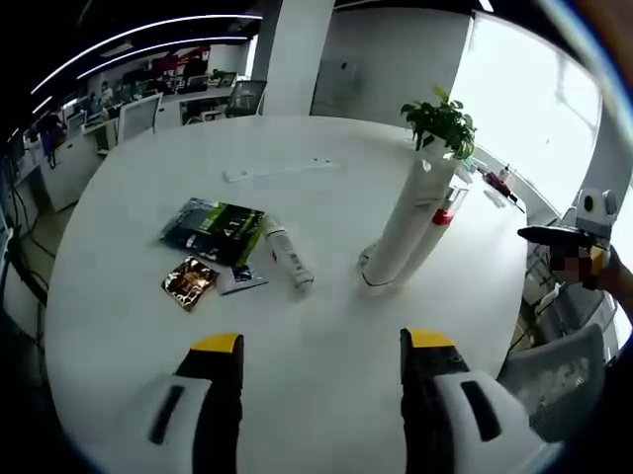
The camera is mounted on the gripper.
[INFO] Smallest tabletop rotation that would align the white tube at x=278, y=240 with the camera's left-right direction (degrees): 60 degrees
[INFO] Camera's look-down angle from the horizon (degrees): 43 degrees
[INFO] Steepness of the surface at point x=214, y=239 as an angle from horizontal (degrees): 1 degree
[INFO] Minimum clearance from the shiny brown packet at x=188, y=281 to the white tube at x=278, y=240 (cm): 7.5 centimeters
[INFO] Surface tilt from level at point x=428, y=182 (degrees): 81 degrees
